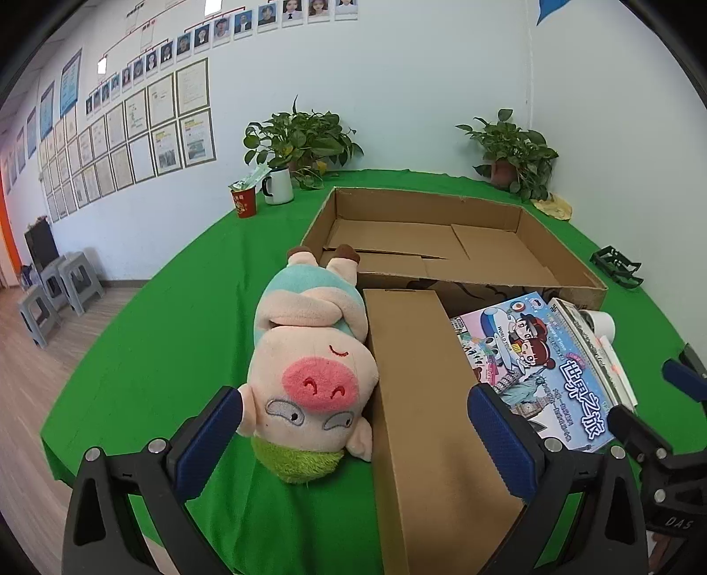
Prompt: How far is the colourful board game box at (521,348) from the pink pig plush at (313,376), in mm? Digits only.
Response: 186

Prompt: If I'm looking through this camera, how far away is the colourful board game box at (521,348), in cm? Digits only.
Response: 21.1

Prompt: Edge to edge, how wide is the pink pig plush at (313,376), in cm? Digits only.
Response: 8.1

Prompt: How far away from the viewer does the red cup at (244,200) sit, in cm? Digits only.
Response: 64.1

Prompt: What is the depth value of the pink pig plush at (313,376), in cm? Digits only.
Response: 14.5

